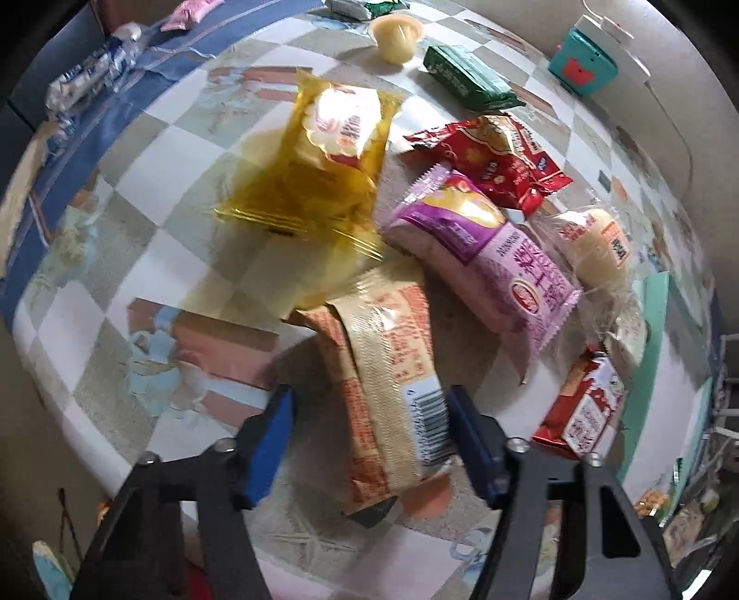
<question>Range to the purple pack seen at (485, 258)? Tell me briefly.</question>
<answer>Roughly 11.0 cm.</answer>
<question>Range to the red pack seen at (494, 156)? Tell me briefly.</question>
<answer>Roughly 12.6 cm.</answer>
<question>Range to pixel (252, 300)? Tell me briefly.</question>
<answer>Roughly 12.9 cm.</answer>
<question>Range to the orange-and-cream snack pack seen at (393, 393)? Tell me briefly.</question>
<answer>Roughly 10.1 cm.</answer>
